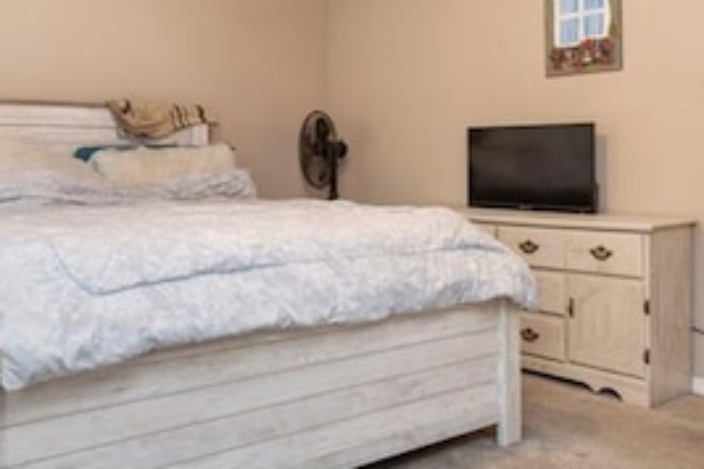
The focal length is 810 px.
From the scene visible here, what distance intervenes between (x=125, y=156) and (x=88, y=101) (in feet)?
2.19

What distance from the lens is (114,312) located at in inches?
74.4

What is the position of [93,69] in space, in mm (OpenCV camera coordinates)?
(-1429, -906, 4247)

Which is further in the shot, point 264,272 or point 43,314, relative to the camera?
point 264,272

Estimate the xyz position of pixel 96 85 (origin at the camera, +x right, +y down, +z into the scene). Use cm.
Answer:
(-142, -82, 427)

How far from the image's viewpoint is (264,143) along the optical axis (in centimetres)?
512

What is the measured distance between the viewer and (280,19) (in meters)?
5.13

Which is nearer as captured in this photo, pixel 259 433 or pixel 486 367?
pixel 259 433

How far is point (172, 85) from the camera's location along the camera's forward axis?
4.61 m

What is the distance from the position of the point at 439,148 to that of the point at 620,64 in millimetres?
1163

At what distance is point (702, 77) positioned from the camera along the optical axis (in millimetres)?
3708

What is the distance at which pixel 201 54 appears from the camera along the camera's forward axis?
4.74 m

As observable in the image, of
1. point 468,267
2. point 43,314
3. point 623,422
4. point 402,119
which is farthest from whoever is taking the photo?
point 402,119

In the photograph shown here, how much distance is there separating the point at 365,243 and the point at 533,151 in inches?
72.9

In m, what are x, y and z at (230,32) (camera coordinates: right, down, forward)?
(-0.76, -1.25, 4.86)

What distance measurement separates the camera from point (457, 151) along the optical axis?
15.4ft

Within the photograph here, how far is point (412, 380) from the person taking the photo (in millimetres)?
2735

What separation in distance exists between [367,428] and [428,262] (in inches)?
21.5

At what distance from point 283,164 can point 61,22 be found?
1.74m

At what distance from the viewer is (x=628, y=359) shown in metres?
3.60

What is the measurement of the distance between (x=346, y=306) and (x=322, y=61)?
130 inches

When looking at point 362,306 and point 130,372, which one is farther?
point 362,306

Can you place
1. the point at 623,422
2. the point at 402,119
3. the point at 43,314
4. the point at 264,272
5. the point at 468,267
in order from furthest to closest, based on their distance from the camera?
the point at 402,119, the point at 623,422, the point at 468,267, the point at 264,272, the point at 43,314
